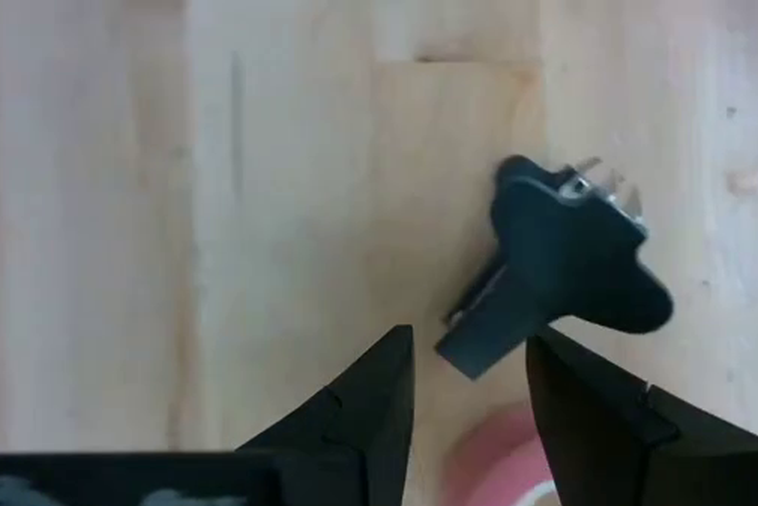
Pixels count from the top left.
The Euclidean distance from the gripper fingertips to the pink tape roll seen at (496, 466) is 0.035 m.
